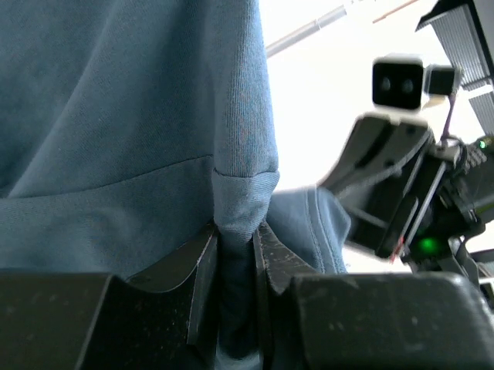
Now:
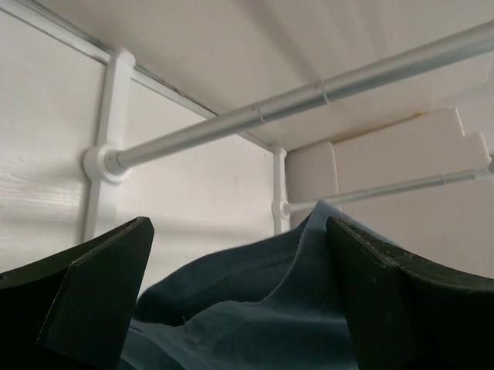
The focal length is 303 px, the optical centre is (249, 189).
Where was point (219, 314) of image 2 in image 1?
moved
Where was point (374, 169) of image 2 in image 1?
hidden
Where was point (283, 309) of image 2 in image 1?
moved
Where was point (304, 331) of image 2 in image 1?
moved
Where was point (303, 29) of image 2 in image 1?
out of view
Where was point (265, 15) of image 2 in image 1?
out of view
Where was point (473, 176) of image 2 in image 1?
[344, 11]
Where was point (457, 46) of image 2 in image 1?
out of view
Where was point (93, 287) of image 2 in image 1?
on the gripper
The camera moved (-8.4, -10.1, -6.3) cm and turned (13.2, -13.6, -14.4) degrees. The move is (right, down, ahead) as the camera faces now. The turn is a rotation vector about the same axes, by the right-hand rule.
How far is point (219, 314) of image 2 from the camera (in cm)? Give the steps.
Match in image 1: it moved, so can't triangulate
Estimated depth: about 13.9 cm
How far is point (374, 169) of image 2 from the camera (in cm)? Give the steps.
Match in image 1: hidden, so can't triangulate
Estimated depth: about 85.2 cm
